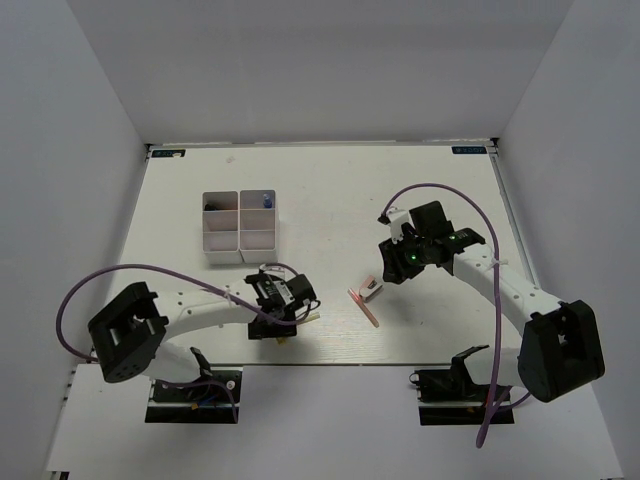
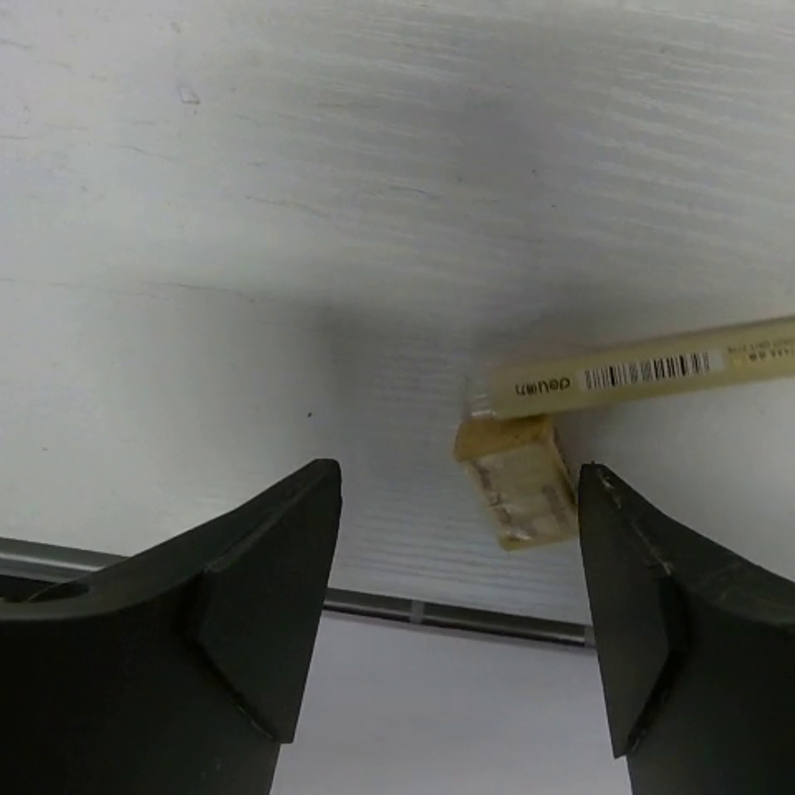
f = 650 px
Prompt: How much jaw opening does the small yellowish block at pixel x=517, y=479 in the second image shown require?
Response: approx. 0.021 metres

